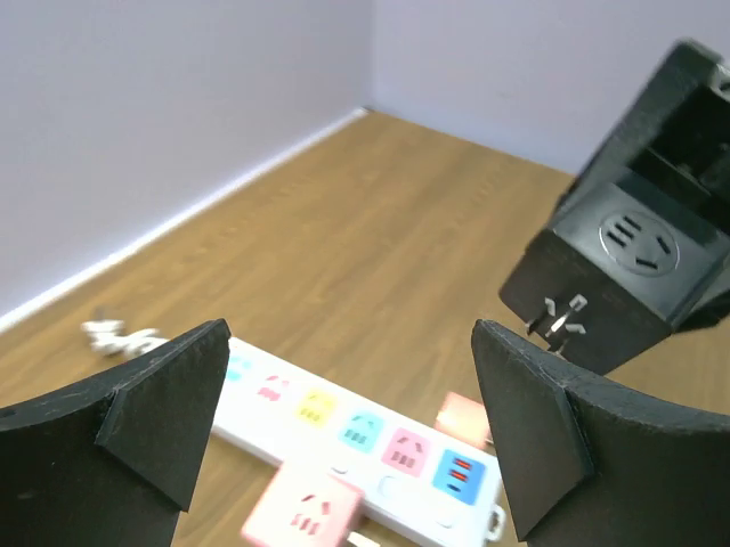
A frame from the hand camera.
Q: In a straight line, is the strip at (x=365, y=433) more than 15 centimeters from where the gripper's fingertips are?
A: yep
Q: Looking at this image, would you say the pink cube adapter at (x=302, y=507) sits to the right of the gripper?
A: nope
